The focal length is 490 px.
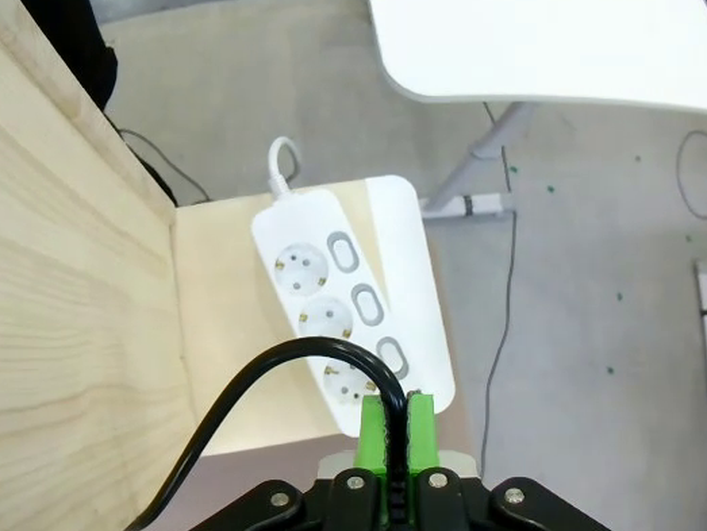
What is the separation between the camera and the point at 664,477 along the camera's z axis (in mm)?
1331

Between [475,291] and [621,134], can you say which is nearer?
[475,291]

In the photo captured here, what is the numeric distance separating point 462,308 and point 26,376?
1306 mm

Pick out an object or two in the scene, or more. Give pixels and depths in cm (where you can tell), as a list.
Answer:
- cable [222, 406]
- white side table [548, 26]: 53.3 cm
- white power strip [346, 296]: 34.0 cm

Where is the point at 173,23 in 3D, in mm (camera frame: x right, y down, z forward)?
(-623, -831, 1473)

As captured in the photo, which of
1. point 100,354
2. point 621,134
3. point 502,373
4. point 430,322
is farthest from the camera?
point 621,134

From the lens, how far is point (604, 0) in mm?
560

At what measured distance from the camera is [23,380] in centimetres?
13.3

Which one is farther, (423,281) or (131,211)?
(423,281)

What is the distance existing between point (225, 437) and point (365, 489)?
0.936 feet

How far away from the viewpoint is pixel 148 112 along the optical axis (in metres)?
1.39

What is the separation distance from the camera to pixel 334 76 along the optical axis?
4.857 feet

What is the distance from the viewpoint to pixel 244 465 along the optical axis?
0.40 meters

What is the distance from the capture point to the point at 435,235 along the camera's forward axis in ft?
4.58

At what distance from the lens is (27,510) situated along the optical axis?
11.4 cm

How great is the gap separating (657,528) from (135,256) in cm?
180.0

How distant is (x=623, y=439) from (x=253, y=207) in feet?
4.84

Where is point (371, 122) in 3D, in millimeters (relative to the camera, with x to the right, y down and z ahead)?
(50, -437, 1458)
